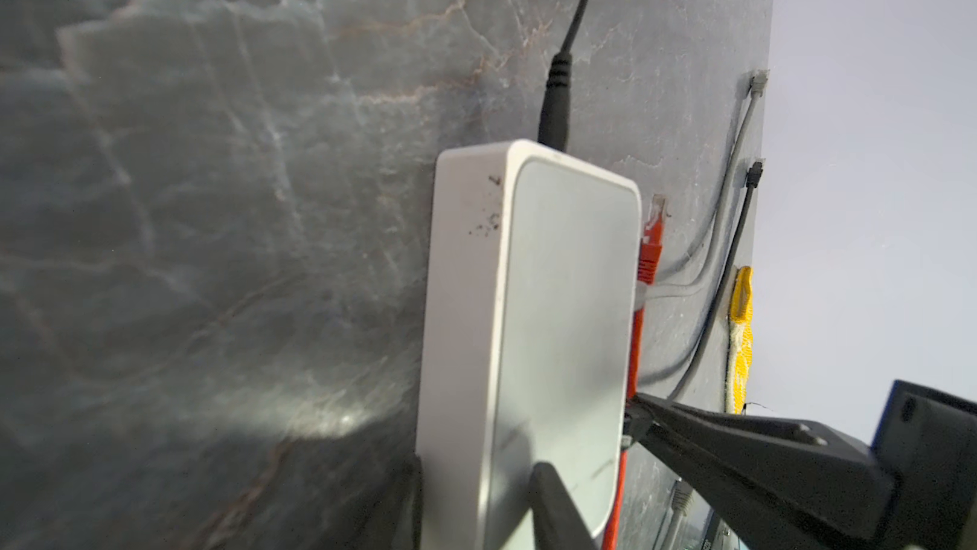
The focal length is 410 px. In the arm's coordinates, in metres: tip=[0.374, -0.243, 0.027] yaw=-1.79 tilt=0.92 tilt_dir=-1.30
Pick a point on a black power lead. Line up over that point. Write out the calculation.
Black power lead: pixel (557, 102)
Going straight down, the gripper lands at: (463, 495)
Offset right in the picture ~ 0.033 m
Offset up in the picture ~ 0.087 m
Picture right, in the arm's axes = (cos(yaw), sin(yaw)) = (cos(-1.79), sin(-1.79)) = (-0.217, -0.976)
Picture up, in the arm's axes = (-sin(yaw), cos(yaw)) = (0.976, -0.217)
Move = offset right * picture right + offset up * picture up = 0.033 * (-0.217, -0.976) + 0.087 * (0.976, -0.217) = (0.078, -0.051) m
Goal = tip + move = (0.374, -0.243) + (0.078, -0.051) = (0.452, -0.294) m
Distance to move = sqrt(0.078**2 + (-0.051)**2) = 0.093 m
Lined up to begin with (within 0.02 m)? 0.093 >= 0.02, so no
